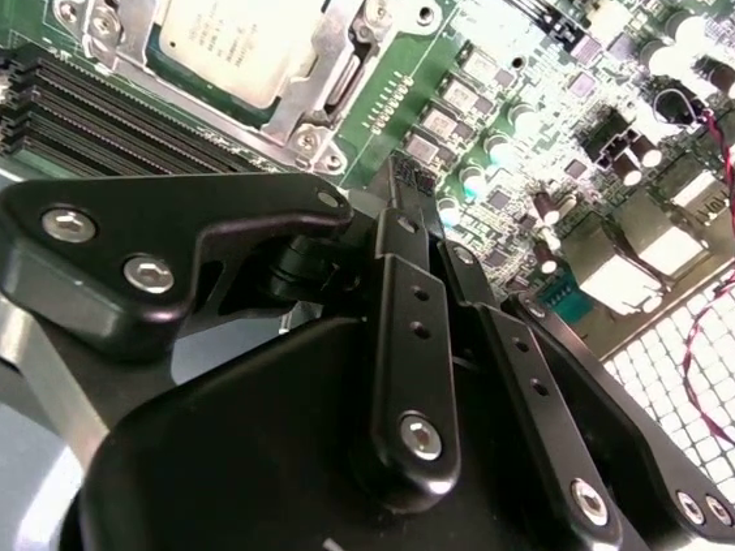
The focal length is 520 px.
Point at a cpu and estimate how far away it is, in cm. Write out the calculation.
Pixel: (243, 31)
Opposite edges: (159, 43), (310, 43)
Apparent span = 310 − 159 = 151 px
Physical span ≈ 4.7 cm
Depth = focal length × physical span / apparent span = 520 × 4.7 / 151 = 16.2 cm
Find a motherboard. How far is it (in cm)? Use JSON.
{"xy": [519, 56], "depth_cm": 16.2}
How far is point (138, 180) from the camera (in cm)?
8.9
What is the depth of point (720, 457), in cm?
13.9
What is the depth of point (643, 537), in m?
0.090
